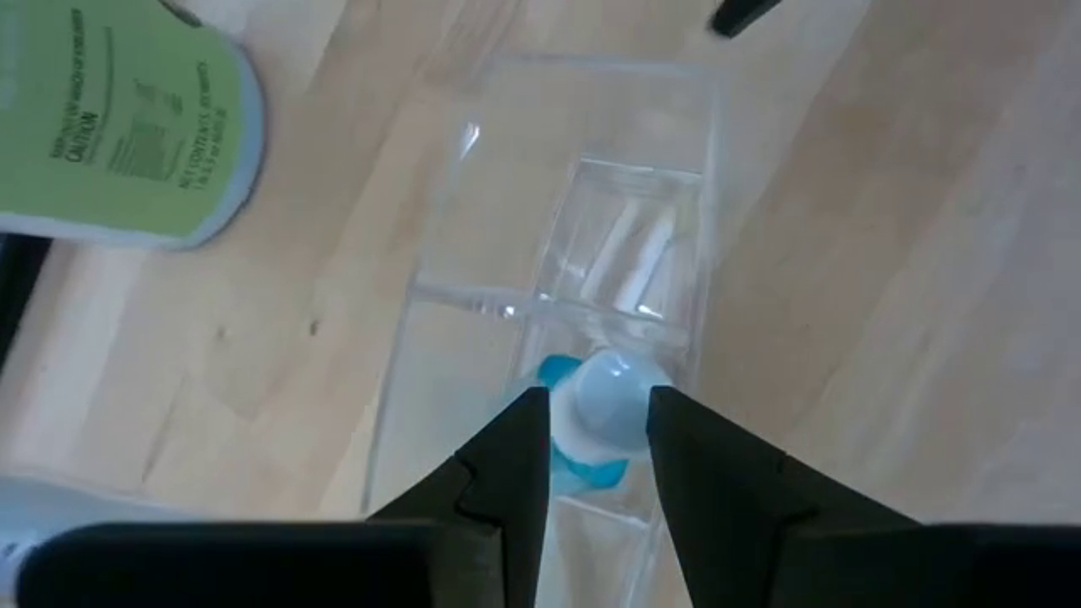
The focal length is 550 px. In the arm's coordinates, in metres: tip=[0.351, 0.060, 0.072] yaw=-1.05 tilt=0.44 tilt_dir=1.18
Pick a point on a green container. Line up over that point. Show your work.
Green container: at (132, 100)
Going straight down, the gripper lands at: (597, 403)
Error right in the picture ≈ -0.162 m
Error up in the picture ≈ 0.089 m
Picture right, in the arm's axes = (cos(yaw), sin(yaw)) = (cos(-1.05), sin(-1.05)) = (0.498, -0.867)
Picture up, in the arm's axes = (-sin(yaw), cos(yaw)) = (0.867, 0.498)
Move = error right × picture right + error up × picture up = -0.162 × (0.498, -0.867) + 0.089 × (0.867, 0.498) = (-0.004, 0.185) m
New position = tip + move = (0.351, 0.060) + (-0.004, 0.185) = (0.347, 0.245) m
Distance to move = √((-0.004)² + 0.185²) = 0.185 m
Lined up already (within 0.02 m)? 0.185 ≥ 0.02, so no
